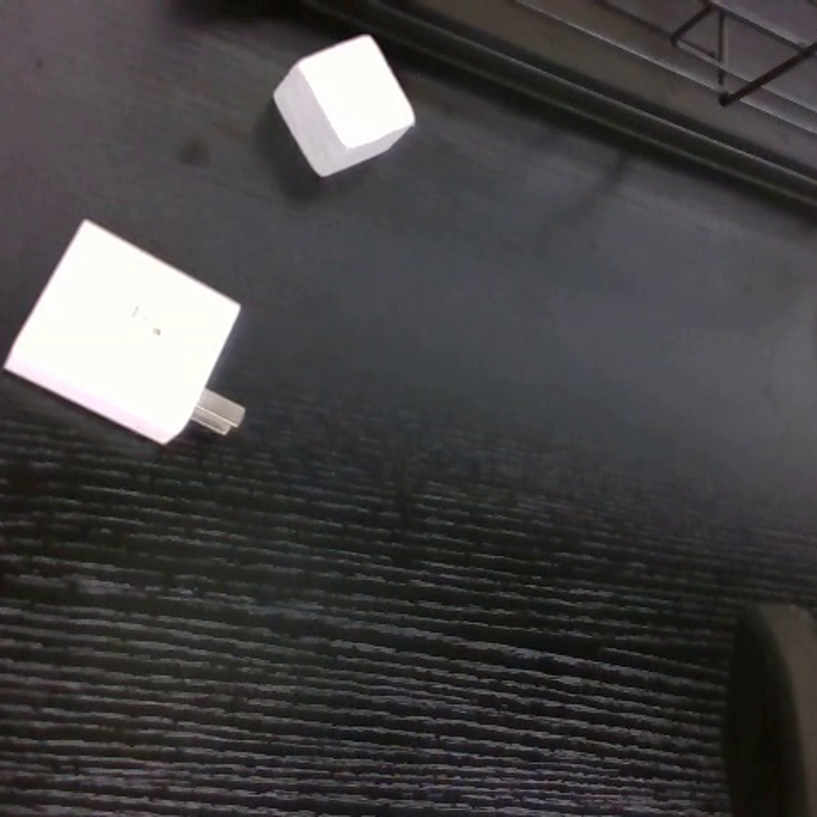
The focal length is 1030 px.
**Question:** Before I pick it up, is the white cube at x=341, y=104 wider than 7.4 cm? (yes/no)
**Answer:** no

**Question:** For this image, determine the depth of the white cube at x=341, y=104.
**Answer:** Approximately 37.4 cm.

